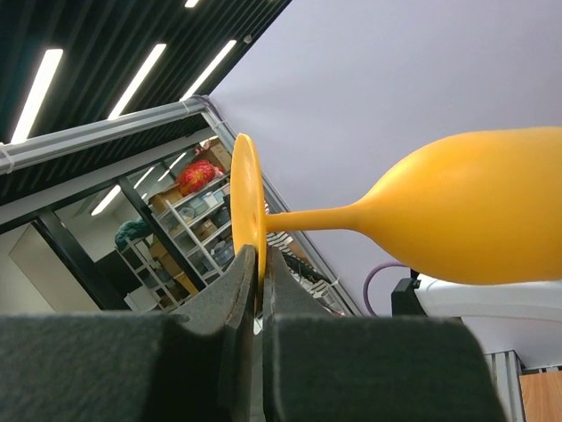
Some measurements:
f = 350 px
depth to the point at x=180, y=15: 259 centimetres
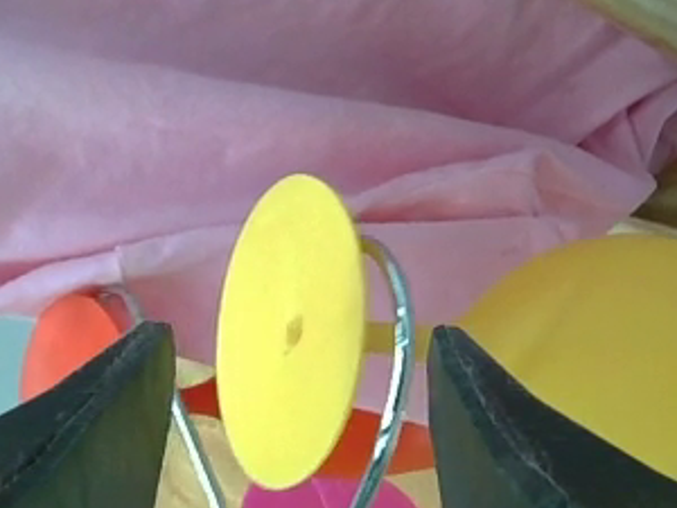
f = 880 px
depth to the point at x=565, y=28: 42 centimetres
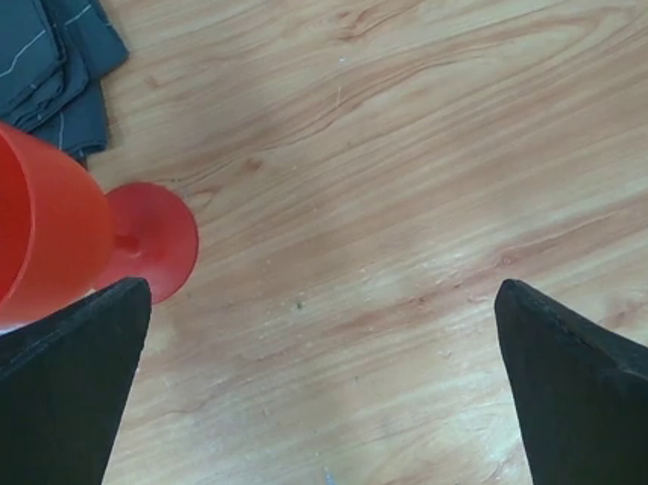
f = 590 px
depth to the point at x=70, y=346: 11 centimetres
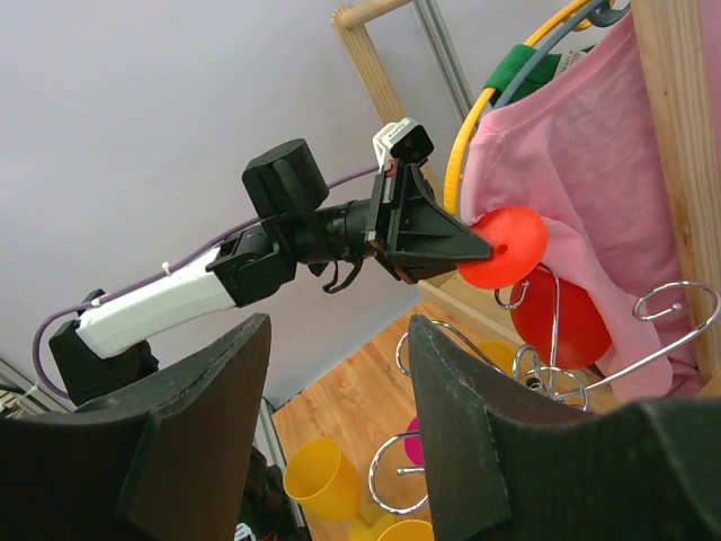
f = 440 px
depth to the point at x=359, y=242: 41 centimetres
